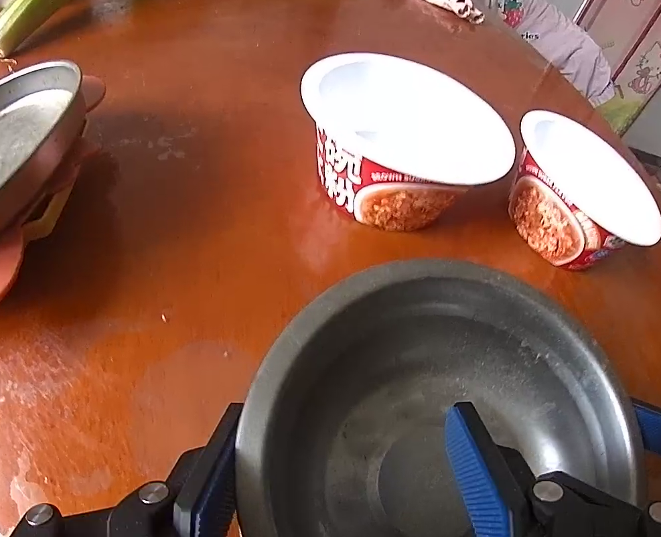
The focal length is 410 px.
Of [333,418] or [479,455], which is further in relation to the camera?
[333,418]

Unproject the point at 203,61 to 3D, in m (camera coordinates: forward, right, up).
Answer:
(0.279, -0.098, 0.161)

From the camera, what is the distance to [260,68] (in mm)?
284

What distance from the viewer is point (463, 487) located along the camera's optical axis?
9.4 cm

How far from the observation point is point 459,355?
0.152m

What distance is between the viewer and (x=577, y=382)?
134 mm

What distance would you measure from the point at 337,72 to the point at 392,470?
0.189m

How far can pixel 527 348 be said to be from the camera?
0.477ft

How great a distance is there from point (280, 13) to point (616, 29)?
5.855 feet

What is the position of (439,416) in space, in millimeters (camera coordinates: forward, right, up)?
(149, 42, -57)

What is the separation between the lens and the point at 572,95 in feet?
1.406

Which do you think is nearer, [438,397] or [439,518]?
[439,518]

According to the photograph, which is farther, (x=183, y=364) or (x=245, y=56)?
(x=245, y=56)

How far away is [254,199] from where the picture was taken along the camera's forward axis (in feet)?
0.671

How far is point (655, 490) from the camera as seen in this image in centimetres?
14.9

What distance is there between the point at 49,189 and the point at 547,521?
20.1 centimetres

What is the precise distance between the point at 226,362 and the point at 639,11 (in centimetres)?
210.1

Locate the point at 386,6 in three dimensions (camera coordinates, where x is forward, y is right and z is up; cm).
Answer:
(44.1, 6.4, 33.3)

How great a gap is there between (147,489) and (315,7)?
0.463 m

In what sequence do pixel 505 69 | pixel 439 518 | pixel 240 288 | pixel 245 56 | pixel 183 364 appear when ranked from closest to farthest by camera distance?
pixel 439 518 → pixel 183 364 → pixel 240 288 → pixel 245 56 → pixel 505 69

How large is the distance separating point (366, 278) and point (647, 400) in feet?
0.644

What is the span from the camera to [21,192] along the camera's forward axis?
0.127m

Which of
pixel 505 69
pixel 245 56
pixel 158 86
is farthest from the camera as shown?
pixel 505 69
